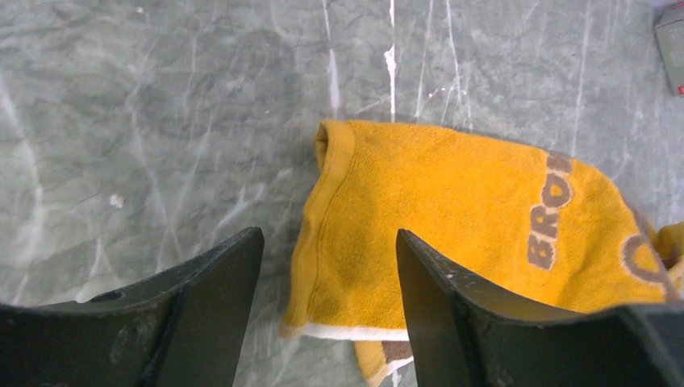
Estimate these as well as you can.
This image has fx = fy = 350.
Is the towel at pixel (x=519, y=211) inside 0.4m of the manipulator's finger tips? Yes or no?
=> yes
